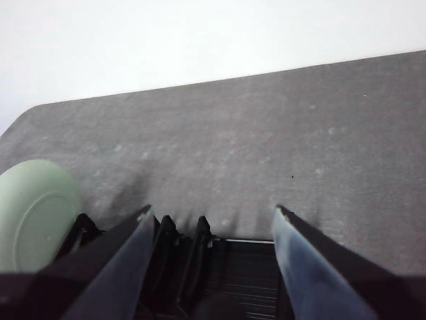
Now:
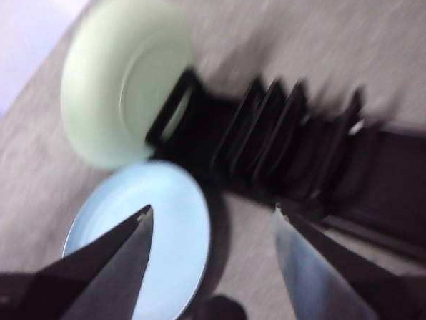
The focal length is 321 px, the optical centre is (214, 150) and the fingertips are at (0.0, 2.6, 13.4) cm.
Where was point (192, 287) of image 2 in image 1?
out of view
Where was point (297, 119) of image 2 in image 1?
[170, 242]
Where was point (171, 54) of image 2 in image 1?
[62, 204]
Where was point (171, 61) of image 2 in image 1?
[62, 210]
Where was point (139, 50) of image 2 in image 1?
[35, 206]
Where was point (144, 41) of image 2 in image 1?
[38, 198]
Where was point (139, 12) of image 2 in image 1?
[34, 177]
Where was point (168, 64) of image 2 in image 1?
[59, 212]
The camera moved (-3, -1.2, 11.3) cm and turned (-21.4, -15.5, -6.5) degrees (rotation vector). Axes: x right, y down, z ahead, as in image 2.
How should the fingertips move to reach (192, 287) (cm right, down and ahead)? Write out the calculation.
Match in image 1: out of view, so can't triangulate
Estimated depth ~ 31.9 cm
Right of the camera = (x - centre x) * depth / focal length = (192 - 214) * 31.9 / 321 = -2.2 cm
Down from the camera = (y - centre y) * depth / focal length = (287 - 150) * 31.9 / 321 = 13.6 cm
Offset = (right, down, depth) - fingertips = (-2.2, 13.6, 31.9) - (0.0, 2.6, 13.4) = (-2.2, 11.0, 18.5) cm
Would the fingertips close on that exact spot? no
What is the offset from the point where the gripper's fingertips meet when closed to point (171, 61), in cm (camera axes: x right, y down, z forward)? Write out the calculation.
Match in image 1: (62, 210)
Lens distortion: small, but the parallax is too slight for a reliable depth
Estimated depth ~ 34.4 cm
Right of the camera = (x - centre x) * depth / focal length = (171 - 214) * 34.4 / 321 = -4.6 cm
Down from the camera = (y - centre y) * depth / focal length = (61 - 150) * 34.4 / 321 = -9.5 cm
Offset = (right, down, depth) - fingertips = (-4.6, -9.5, 34.4) - (0.0, 2.6, 13.4) = (-4.6, -12.1, 21.0) cm
Would the fingertips close on that exact spot? no
